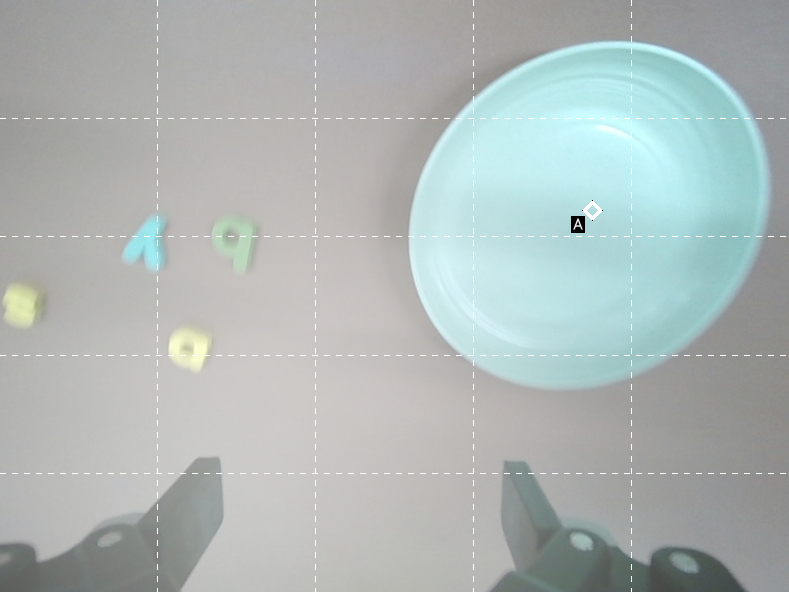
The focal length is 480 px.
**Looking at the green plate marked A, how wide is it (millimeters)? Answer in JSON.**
{"result_mm": 198}

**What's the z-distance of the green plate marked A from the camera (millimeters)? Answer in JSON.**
{"result_mm": 281}

